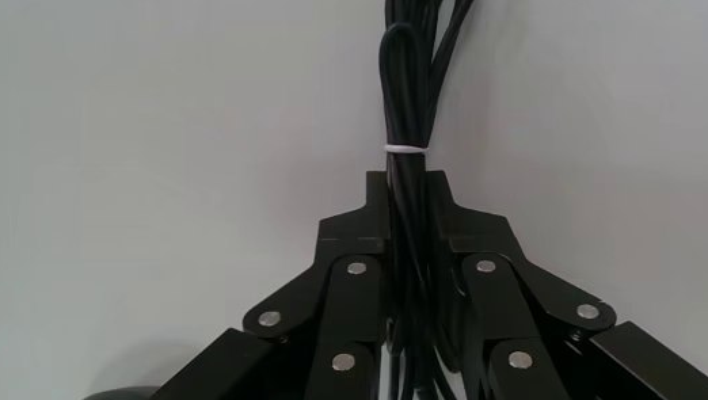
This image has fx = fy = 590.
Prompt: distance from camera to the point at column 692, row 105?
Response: roughly 16.7 centimeters

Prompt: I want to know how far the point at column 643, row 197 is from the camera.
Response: roughly 17.1 centimeters

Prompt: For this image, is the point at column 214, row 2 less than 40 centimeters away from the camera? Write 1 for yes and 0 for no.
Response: 1

